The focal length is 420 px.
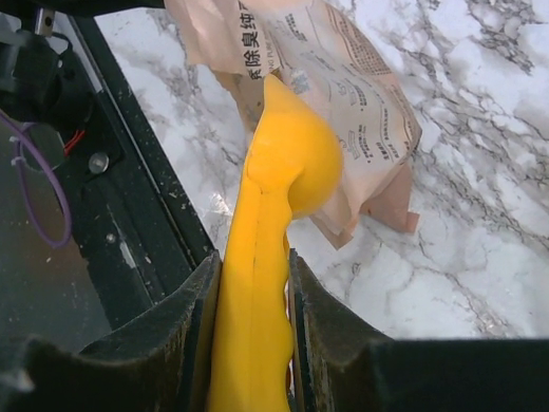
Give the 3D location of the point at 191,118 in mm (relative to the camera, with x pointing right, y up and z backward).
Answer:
(-103, 108, -516)

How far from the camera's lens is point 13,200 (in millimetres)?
569

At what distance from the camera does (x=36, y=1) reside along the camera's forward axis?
0.799ft

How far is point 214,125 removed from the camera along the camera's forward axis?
505mm

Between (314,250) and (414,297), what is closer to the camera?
(414,297)

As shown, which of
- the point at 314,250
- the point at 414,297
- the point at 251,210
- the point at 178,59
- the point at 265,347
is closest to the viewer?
the point at 265,347

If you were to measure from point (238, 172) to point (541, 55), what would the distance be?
1.110 feet

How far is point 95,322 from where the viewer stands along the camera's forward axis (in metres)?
0.50

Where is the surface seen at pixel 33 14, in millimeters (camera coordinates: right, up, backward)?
(-152, 121, -259)

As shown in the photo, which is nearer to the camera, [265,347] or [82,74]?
[265,347]

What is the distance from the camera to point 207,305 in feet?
0.34

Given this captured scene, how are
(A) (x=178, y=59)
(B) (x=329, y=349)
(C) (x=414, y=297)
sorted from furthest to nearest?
(A) (x=178, y=59)
(C) (x=414, y=297)
(B) (x=329, y=349)

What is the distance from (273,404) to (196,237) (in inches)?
15.81

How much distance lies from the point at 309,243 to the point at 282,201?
0.943 feet

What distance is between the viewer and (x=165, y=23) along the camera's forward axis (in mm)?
555

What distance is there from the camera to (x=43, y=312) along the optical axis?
1.706 ft

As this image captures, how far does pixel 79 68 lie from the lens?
57.5cm

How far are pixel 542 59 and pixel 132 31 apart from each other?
49.9cm

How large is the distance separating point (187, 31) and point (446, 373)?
0.24 meters

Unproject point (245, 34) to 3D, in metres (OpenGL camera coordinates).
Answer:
(-0.017, 0.103, -0.248)

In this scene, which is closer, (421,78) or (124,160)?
(421,78)

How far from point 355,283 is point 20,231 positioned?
0.45m

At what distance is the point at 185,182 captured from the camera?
0.50 metres
